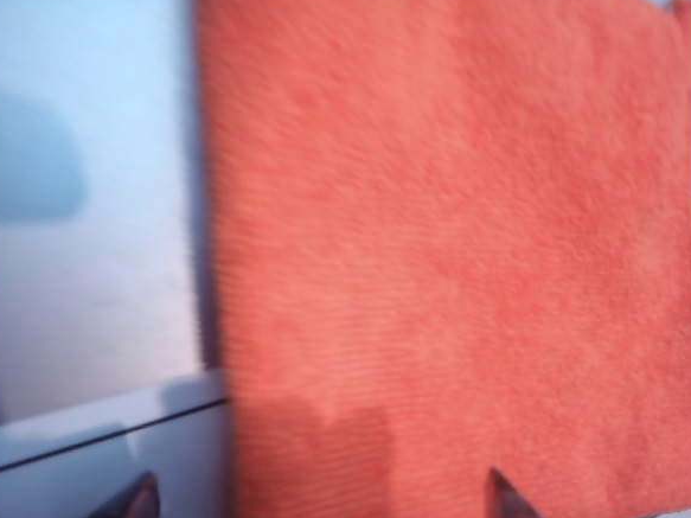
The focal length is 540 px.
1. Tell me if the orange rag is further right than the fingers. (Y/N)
Y
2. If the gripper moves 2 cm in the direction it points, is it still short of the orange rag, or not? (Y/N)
Y
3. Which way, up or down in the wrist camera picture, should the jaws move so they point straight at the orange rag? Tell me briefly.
I'd say up.
